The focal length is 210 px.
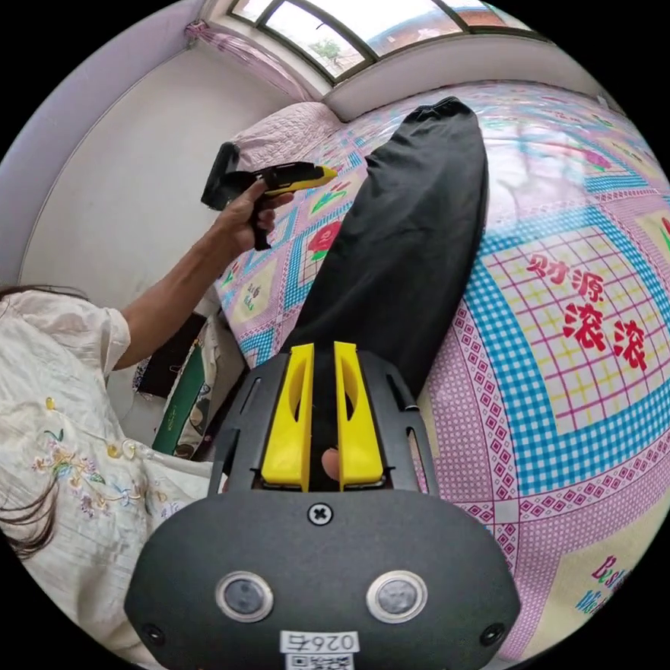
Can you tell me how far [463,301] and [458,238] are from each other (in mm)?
80

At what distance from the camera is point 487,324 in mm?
172

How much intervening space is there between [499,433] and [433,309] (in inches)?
4.95

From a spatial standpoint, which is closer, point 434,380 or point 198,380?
point 434,380

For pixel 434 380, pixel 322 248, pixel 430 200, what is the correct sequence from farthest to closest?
pixel 322 248
pixel 430 200
pixel 434 380

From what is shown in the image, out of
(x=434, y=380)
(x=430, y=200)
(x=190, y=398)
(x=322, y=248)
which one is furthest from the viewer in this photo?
(x=190, y=398)

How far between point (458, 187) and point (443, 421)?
30.5cm

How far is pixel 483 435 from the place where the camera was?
13.5 centimetres

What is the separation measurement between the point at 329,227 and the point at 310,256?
0.083m

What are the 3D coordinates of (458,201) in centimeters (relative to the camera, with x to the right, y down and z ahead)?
(16.4, -18.0, 23.1)

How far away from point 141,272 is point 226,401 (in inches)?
60.33

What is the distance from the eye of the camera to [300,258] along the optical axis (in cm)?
45.6

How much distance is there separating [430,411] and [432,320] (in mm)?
84

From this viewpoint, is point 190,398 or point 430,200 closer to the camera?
point 430,200

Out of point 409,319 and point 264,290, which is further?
point 264,290

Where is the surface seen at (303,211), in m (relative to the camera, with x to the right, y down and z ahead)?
(-0.096, -0.394, 0.618)

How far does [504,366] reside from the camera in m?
0.147

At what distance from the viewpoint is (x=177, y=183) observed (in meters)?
1.361

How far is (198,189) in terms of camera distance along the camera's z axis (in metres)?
1.502

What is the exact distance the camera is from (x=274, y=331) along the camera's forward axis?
1.291ft

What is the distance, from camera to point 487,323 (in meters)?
0.172

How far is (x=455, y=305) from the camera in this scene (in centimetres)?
19.7

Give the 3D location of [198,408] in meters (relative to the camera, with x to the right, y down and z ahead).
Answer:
(-1.055, 0.551, 1.383)
